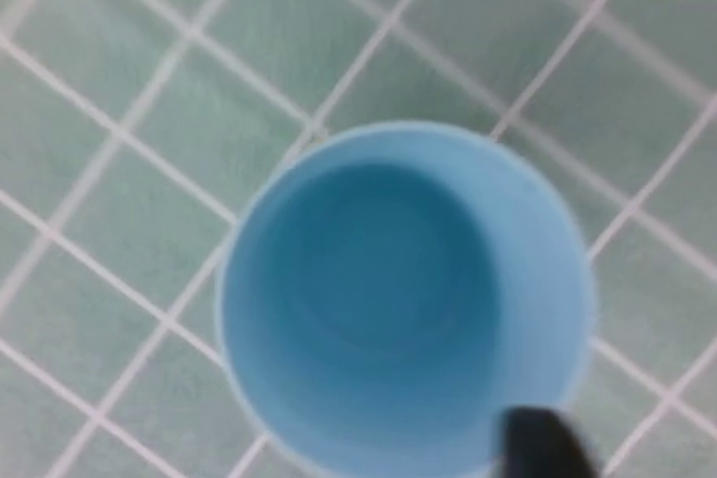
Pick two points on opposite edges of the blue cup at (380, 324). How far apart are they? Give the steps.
Real size ≈ 8.7 cm
Edges: (264, 430), (543, 178)
Apparent size = √((543 − 264)² + (430 − 178)²) = 376 px
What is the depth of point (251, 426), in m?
0.329
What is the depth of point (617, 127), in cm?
31.3
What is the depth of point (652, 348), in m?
0.321
